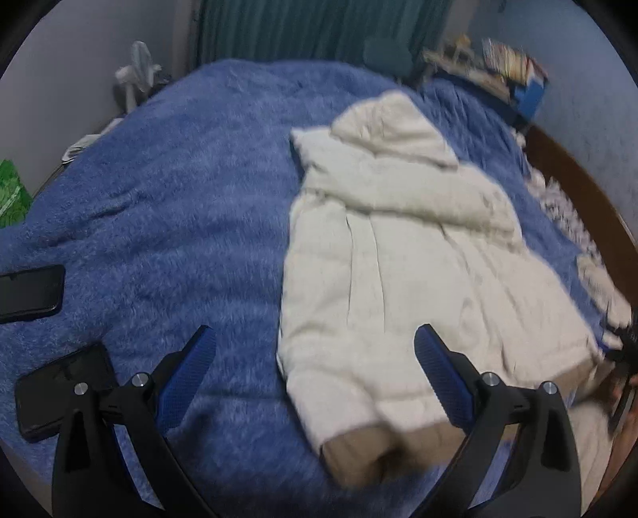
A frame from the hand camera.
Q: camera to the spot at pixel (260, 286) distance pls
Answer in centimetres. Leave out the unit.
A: 23.6
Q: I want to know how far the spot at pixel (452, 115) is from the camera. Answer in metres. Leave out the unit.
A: 0.801
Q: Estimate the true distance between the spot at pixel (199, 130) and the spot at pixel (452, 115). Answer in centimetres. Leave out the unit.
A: 98.1
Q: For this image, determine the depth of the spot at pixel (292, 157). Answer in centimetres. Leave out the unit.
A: 41.7
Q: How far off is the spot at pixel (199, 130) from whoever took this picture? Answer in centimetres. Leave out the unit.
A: 40.2
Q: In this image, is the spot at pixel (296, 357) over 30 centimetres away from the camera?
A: no
